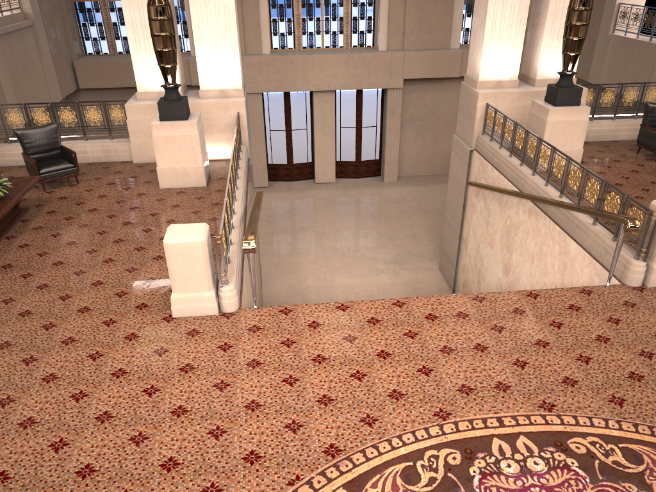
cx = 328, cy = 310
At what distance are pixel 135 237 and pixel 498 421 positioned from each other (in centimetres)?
497

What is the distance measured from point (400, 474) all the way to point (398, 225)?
11.4 metres

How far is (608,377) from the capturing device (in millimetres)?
4653

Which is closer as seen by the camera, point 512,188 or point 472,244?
point 512,188

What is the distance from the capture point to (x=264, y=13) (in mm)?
14881

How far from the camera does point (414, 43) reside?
51.0 feet

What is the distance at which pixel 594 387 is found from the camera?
4553 mm

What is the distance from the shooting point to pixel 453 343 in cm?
509

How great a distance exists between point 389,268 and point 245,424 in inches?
346

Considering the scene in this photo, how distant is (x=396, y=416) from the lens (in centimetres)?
429

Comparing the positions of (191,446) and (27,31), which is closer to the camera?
(191,446)

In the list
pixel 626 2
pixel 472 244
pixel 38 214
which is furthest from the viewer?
pixel 626 2

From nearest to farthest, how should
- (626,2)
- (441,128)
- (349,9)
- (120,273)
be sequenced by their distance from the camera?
1. (120,273)
2. (626,2)
3. (349,9)
4. (441,128)

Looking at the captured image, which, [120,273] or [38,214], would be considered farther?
[38,214]

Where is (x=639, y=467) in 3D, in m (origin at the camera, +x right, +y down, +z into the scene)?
(2.13, 1.07, 3.86)

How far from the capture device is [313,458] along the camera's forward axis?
3.95m

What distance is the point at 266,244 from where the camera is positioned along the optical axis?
1376 centimetres

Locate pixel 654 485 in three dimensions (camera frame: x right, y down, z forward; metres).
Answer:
(2.15, 1.15, 3.72)

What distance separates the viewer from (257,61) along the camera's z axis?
49.6ft

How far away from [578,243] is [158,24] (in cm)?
615

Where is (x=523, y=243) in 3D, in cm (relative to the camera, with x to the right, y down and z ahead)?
(287, -98, 827)

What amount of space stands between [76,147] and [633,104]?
41.8 ft

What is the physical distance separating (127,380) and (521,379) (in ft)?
10.7
